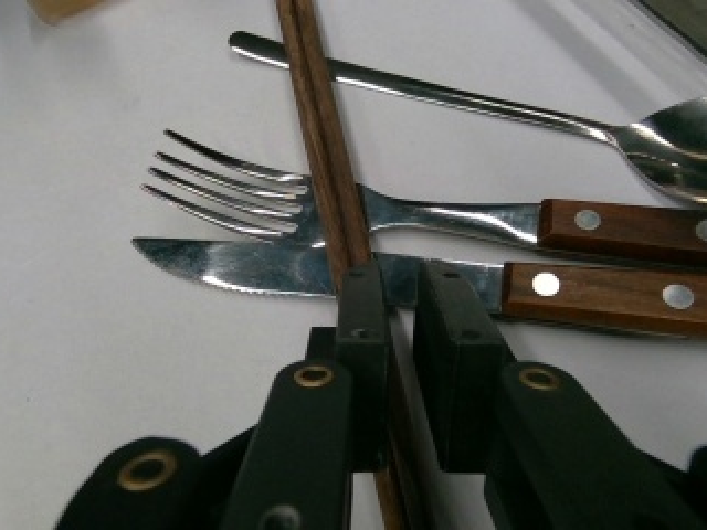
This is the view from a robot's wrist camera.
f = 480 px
What depth would a depth sensor at the camera report for point <199, 354>? A rough figure will do.
=> 125 mm
Say the depth of point <385, 409>. A rough figure will do.
=> 73 mm
Give the 3D distance separating point <199, 354> and the wooden chopsticks at pixel <319, 142>. A rough figure will do.
=> 68 mm
Find which of point <239, 131> and point <632, 345> lies farther from the camera.
=> point <239, 131>
what's the real distance point <482, 164> to point <469, 91>
A rough figure will do.
=> 28 mm
Relative to point <551, 250>, how far back does point <469, 91> sit? A rough figure will do.
=> 28 mm
